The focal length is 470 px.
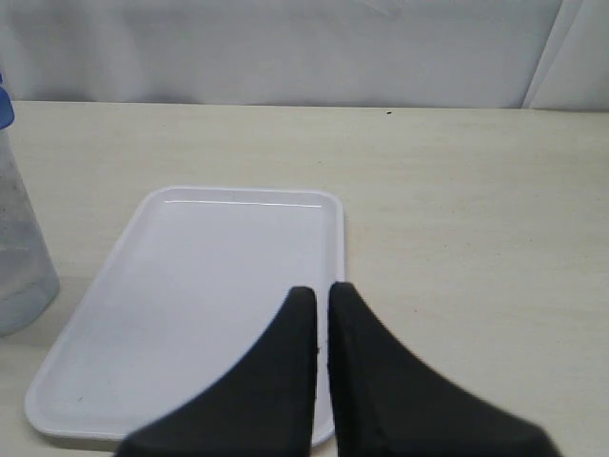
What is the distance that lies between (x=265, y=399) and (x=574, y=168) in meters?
0.582

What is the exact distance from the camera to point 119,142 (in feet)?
1.906

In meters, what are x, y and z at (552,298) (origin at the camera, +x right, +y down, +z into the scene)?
(0.201, 0.069, 0.382)

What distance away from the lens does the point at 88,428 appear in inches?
11.02

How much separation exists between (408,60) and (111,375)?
1.701 feet

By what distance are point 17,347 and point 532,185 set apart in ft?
1.654

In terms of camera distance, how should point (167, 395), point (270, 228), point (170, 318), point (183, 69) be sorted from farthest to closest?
point (183, 69) > point (270, 228) > point (170, 318) > point (167, 395)

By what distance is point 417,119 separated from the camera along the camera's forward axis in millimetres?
646

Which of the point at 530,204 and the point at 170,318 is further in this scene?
the point at 530,204

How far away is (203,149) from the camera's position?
1.866 ft

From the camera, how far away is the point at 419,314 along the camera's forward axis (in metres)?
0.365

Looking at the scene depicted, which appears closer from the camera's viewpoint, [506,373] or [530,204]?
[506,373]

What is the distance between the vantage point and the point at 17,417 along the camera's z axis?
294 mm

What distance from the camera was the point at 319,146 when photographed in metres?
0.582

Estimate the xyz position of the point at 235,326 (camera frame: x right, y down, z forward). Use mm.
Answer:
(-51, 85, 352)

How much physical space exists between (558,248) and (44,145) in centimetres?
57.4

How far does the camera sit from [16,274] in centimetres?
33.3

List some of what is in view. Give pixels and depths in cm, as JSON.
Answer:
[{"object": "tray", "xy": [189, 286], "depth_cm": 38.5}]
